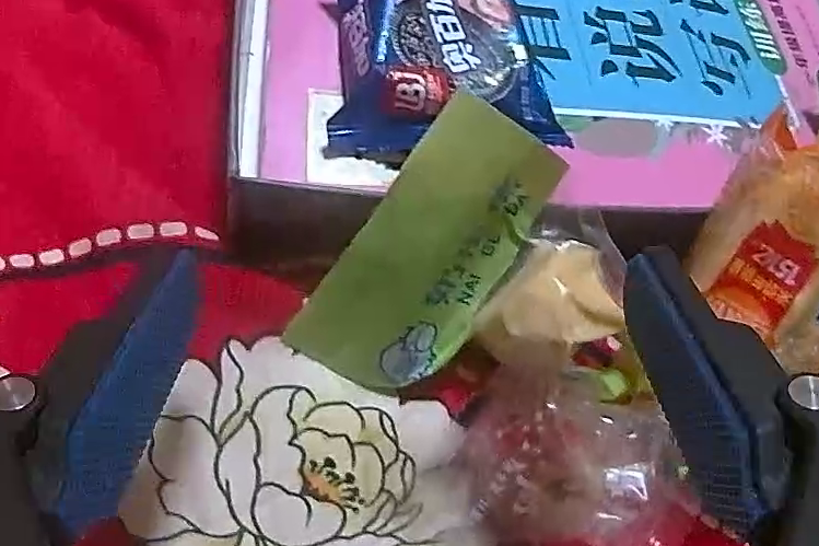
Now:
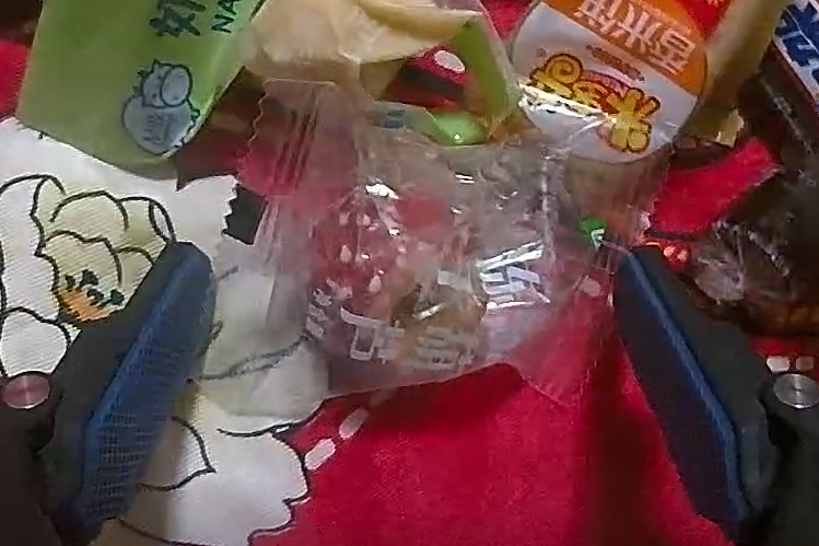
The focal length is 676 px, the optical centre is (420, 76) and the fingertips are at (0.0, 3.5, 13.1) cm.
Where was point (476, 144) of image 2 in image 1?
[623, 403]
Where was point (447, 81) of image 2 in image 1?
[612, 349]
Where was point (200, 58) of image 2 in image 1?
[445, 320]
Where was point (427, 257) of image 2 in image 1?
[576, 456]
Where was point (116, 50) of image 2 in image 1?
[385, 309]
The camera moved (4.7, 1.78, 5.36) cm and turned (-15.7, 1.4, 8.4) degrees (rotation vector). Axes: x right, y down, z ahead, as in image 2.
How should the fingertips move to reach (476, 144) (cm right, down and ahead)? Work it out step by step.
Match in image 1: (623, 403)
Lens distortion: too large to triangulate
Depth by eye ≈ 11.6 cm
Right of the camera = (x - centre x) · depth / focal length = (476 - 420) · 11.6 / 676 = 1.0 cm
Down from the camera = (y - centre y) · depth / focal length = (144 - 76) · 11.6 / 676 = 1.2 cm
Offset = (right, down, depth) - fingertips = (1.0, 1.2, 11.6) - (0.0, 3.5, 13.1) = (1.0, -2.3, -1.5) cm
Would the fingertips close on that exact spot? no
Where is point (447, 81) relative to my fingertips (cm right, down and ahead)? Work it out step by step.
Match in image 1: (612, 349)
Lens distortion: too large to triangulate
Depth by eye ≈ 12.1 cm
Right of the camera = (x - centre x) · depth / focal length = (447 - 420) · 12.1 / 676 = 0.5 cm
Down from the camera = (y - centre y) · depth / focal length = (81 - 76) · 12.1 / 676 = 0.1 cm
Offset = (right, down, depth) - fingertips = (0.5, 0.1, 12.1) - (0.0, 3.5, 13.1) = (0.5, -3.4, -1.0) cm
Would the fingertips close on that exact spot? no
